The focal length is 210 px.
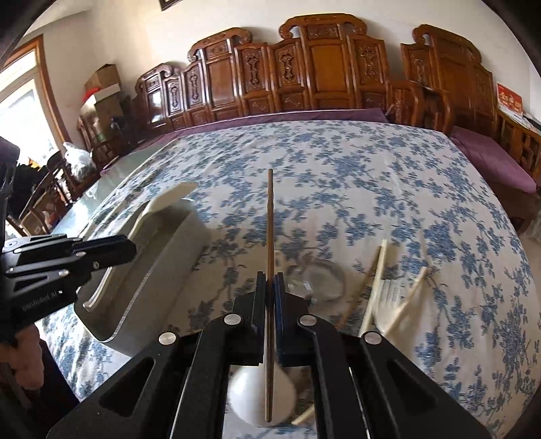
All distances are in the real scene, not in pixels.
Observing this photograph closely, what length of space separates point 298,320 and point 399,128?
0.614m

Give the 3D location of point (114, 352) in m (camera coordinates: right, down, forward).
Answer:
(-0.190, 0.154, 0.168)

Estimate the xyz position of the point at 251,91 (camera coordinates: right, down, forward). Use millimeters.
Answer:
(-112, -870, 1121)

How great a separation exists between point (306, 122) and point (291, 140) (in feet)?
0.504

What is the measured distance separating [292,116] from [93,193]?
3.380ft

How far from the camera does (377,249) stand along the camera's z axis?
213 millimetres

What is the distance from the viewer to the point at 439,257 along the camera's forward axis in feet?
0.596

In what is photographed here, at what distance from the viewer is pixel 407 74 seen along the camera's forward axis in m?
0.728

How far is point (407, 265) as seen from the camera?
0.619 ft

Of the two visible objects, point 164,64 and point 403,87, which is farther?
point 164,64

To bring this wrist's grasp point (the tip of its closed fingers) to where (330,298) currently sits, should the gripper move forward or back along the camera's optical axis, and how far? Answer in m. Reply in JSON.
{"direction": "forward", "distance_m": 0.057}

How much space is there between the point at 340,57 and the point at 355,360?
4.343 ft

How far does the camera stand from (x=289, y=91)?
3.448ft

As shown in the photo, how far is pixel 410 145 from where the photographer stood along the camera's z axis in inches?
14.77

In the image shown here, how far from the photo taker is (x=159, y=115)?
1.439 meters

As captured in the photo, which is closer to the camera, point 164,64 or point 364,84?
point 364,84

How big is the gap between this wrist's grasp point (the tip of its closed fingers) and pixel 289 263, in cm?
9.9

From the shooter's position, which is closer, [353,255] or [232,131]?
[353,255]

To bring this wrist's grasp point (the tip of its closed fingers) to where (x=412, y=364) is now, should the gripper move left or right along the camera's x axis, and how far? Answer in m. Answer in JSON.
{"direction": "right", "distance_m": 0.049}

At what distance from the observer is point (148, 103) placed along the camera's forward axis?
1.401 metres

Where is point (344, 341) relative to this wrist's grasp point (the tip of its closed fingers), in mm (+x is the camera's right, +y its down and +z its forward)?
(29, 9, -59)

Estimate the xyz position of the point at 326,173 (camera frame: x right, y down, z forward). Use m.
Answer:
(0.098, -0.094, 0.340)

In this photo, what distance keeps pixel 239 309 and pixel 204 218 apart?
0.808 feet

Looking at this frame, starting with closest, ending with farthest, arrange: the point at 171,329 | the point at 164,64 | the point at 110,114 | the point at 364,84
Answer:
the point at 171,329
the point at 364,84
the point at 164,64
the point at 110,114

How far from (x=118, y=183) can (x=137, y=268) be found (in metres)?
0.493

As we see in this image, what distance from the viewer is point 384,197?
27.1 cm

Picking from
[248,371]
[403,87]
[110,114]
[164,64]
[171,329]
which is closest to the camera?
[248,371]
